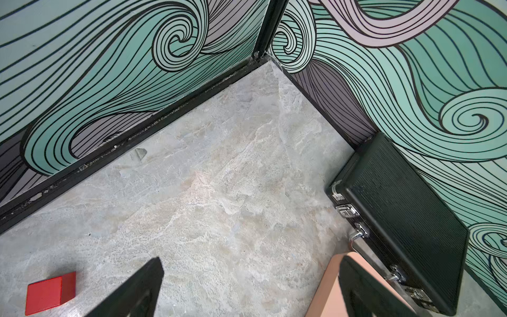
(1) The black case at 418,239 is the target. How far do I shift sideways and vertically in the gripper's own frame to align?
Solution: right by 33.3 cm, then down by 19.8 cm
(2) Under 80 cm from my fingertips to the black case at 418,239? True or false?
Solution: true
